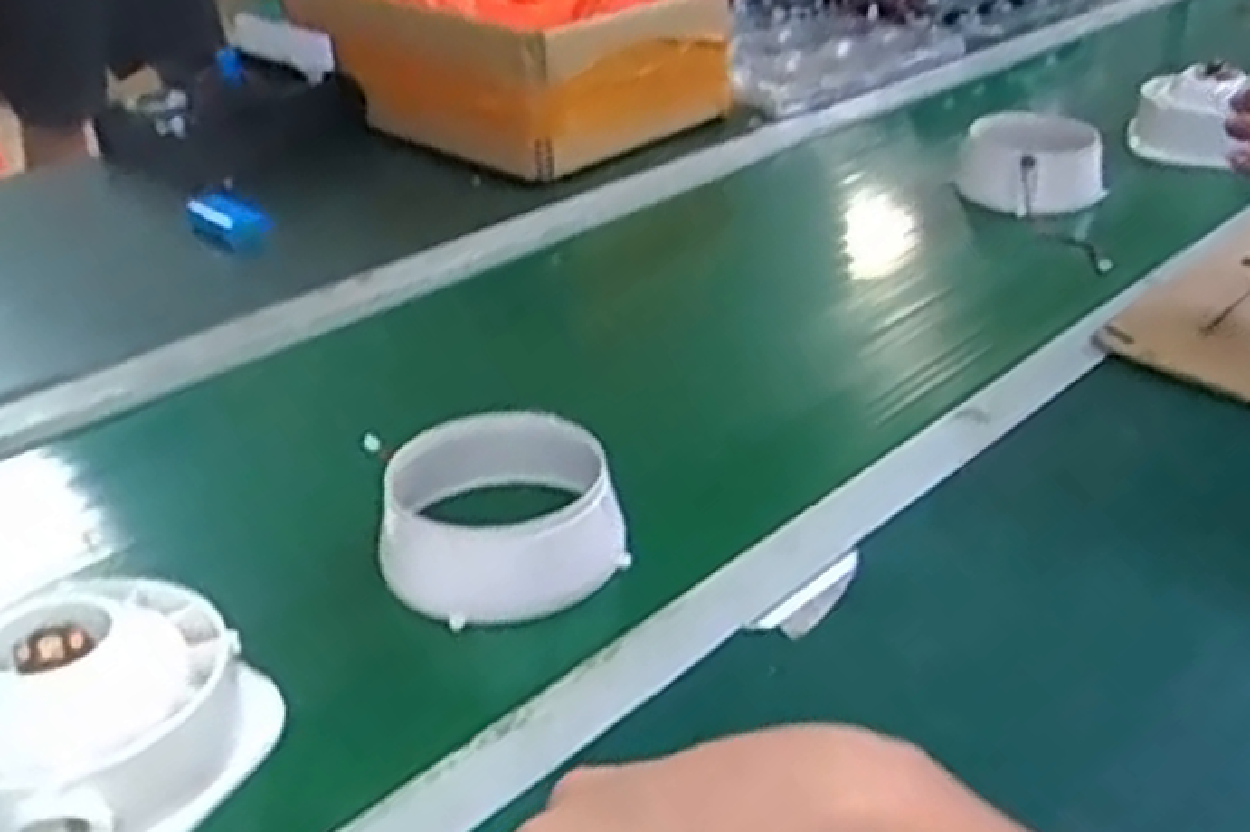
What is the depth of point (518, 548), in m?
0.66
